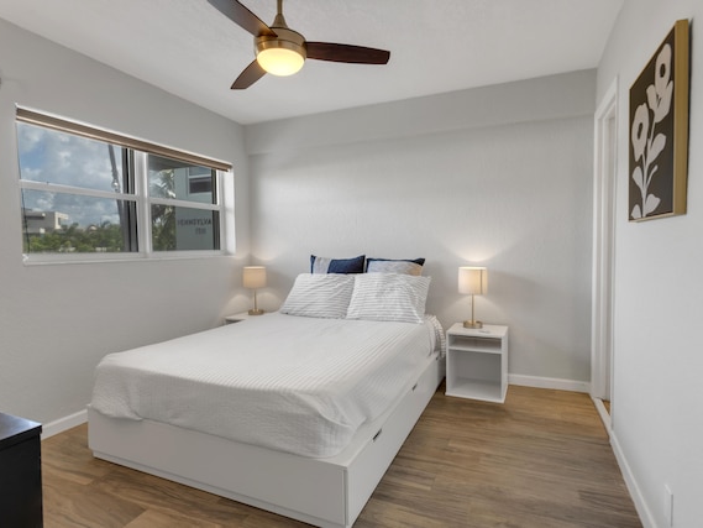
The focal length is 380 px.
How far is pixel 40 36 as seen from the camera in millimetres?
2426

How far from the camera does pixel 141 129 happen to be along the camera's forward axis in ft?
10.0

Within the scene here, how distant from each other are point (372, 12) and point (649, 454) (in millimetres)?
2548

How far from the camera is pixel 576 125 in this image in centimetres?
302

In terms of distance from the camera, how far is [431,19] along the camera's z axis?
2.23 meters

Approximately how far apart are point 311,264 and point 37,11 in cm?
258

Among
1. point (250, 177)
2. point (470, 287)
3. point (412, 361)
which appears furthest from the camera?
point (250, 177)

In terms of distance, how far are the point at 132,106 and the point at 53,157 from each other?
0.69 metres

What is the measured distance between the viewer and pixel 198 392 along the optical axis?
71.1 inches

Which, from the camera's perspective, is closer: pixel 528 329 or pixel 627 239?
pixel 627 239

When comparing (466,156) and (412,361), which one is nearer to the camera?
(412,361)

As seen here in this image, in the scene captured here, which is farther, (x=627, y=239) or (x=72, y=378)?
(x=72, y=378)

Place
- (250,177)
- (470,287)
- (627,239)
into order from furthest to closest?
1. (250,177)
2. (470,287)
3. (627,239)

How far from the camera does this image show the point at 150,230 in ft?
10.7

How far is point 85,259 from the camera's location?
2.77 metres

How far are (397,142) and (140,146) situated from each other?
2190mm

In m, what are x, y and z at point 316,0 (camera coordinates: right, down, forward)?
(-0.18, -1.41, 2.05)

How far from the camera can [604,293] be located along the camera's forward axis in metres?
2.77

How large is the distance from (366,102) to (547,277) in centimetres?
222

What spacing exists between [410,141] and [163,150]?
217cm

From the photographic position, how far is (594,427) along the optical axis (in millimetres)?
2477

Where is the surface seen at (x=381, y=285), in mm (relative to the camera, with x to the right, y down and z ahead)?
(249, 175, 3194)

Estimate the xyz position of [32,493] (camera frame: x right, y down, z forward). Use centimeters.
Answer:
(-65, 47, 80)
